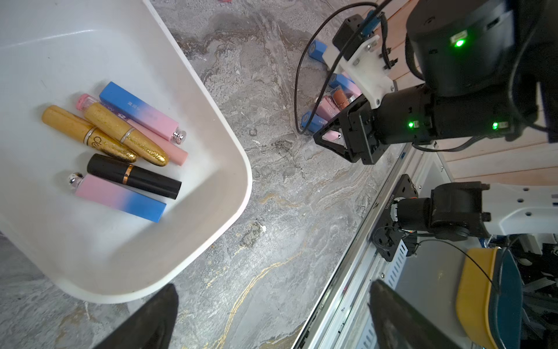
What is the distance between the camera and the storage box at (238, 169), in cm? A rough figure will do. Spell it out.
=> Twenty-one centimetres.
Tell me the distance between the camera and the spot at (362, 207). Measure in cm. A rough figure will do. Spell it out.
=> Thirty-nine centimetres.
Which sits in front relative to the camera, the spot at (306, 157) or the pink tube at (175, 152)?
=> The pink tube at (175, 152).
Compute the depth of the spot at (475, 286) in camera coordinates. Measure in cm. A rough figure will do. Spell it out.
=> Fifty centimetres.
